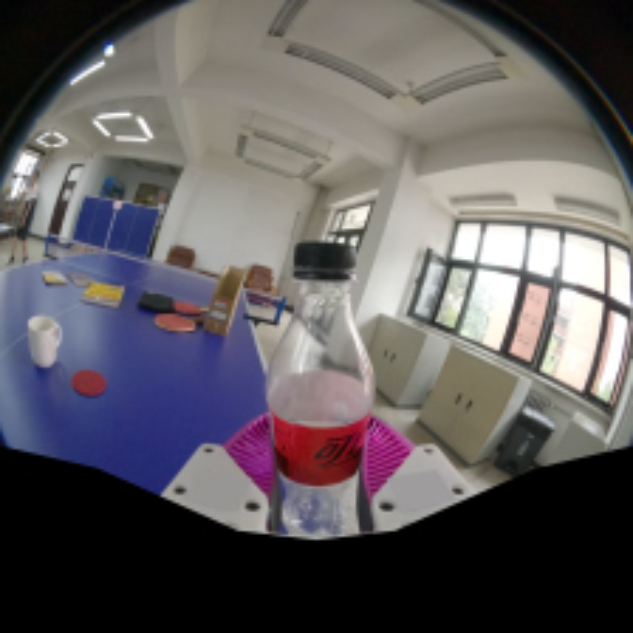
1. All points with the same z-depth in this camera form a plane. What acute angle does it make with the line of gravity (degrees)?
8 degrees
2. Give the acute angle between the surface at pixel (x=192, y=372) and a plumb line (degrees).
90 degrees
